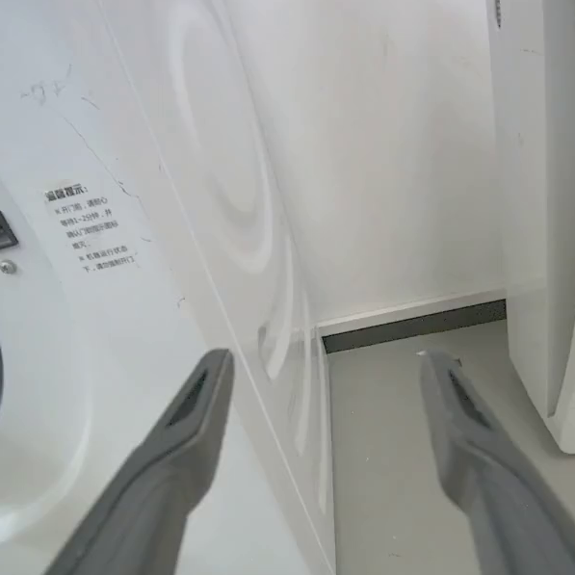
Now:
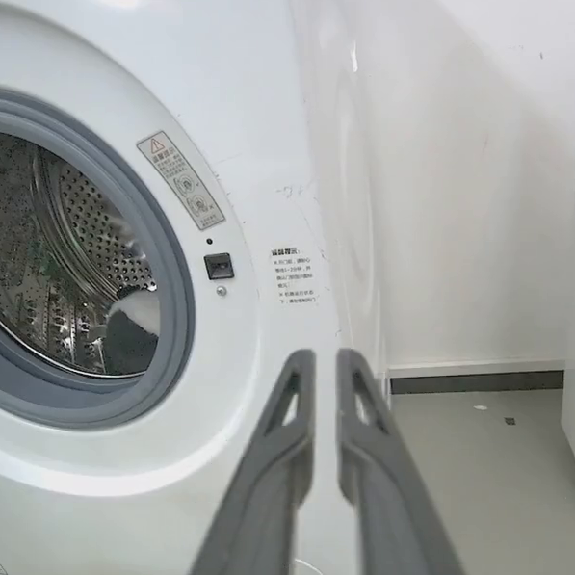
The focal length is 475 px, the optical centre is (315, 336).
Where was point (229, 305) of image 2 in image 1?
[26, 287]
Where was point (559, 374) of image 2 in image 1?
[501, 303]
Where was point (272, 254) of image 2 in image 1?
[48, 200]
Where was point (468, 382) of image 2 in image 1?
[407, 328]
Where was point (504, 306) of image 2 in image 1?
[432, 238]
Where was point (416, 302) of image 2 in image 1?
[335, 248]
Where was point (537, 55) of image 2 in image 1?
out of view
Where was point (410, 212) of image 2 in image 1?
[310, 141]
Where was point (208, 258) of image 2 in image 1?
out of view
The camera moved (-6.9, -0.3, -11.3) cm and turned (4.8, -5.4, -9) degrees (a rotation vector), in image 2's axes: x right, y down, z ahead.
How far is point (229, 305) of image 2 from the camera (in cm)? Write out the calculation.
In image 1: (26, 287)
Lens distortion: small
Without the rotation = (26, 287) rotated by (-4.8, 5.4, 9) degrees = (93, 290)
Parallax in x = 93 - 229 = -136 px
Pixels from centre = 93 - 315 = -222 px
Depth = (focal length * move right - pixels from centre * move ahead) / parallax = (475 * (-6.9) - (-222) * (-11.3)) / (-136) = (-3277.5 - 2508.6) / (-136) = -5786.1 / (-136) = 42.5 cm
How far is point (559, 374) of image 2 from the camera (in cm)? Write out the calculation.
In image 1: (501, 303)
Lens distortion: small
Without the rotation = (501, 303) rotated by (-4.8, 5.4, 9) degrees = (555, 377)
Parallax in x = 555 - 559 = -4 px, too small to triangulate
Depth by eye ≈ 92.4 cm
